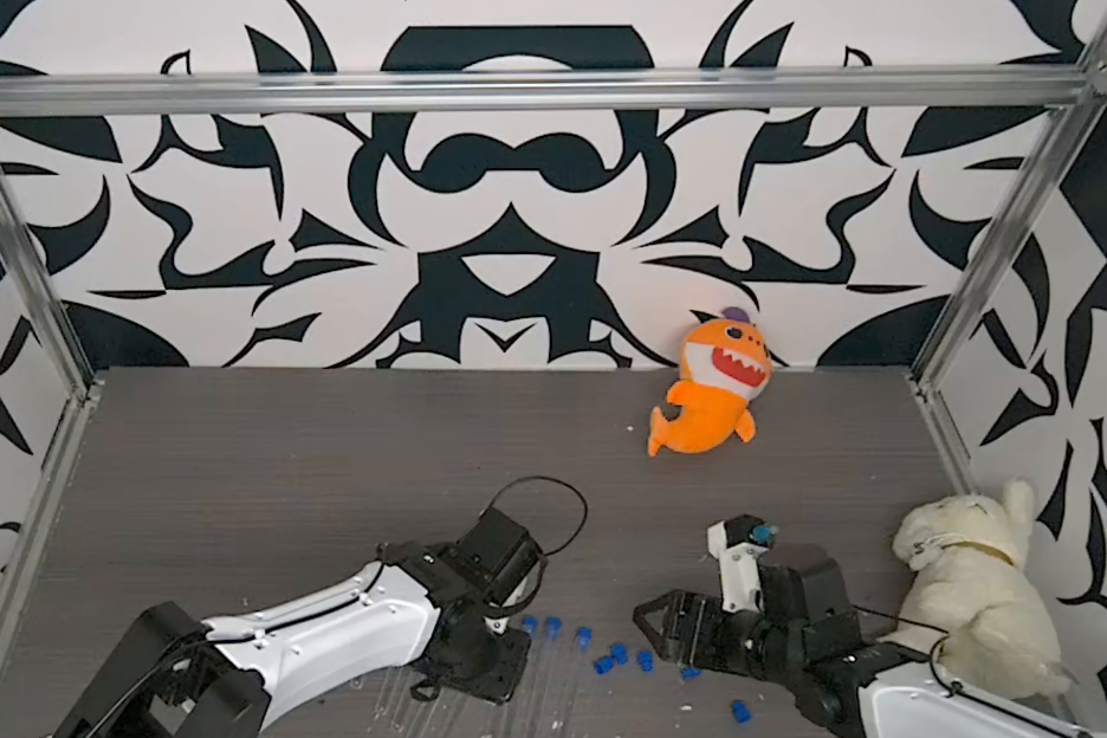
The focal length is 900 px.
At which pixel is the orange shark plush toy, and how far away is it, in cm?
(725, 362), 114.2 cm
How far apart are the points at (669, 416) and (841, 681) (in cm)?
53.1
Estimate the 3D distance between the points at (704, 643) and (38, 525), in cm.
83.6
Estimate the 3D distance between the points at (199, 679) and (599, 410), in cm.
83.4
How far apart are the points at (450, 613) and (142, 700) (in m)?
0.22
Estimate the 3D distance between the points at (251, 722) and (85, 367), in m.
0.95
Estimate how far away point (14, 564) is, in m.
1.10
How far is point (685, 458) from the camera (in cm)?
113.7
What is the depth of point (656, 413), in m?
1.14
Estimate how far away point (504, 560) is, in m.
0.73
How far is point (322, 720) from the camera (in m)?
0.93
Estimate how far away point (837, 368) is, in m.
1.29
